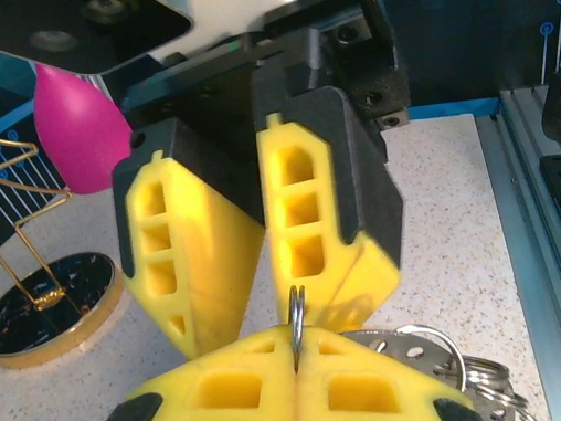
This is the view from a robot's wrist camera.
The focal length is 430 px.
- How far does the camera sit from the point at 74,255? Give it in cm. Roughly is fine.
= 56
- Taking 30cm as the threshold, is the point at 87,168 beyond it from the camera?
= Yes
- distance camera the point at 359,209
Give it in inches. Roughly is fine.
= 4
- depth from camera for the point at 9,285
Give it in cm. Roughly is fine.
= 58
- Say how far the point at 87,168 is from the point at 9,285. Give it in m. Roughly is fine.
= 0.29
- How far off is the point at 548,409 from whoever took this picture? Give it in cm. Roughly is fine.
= 29
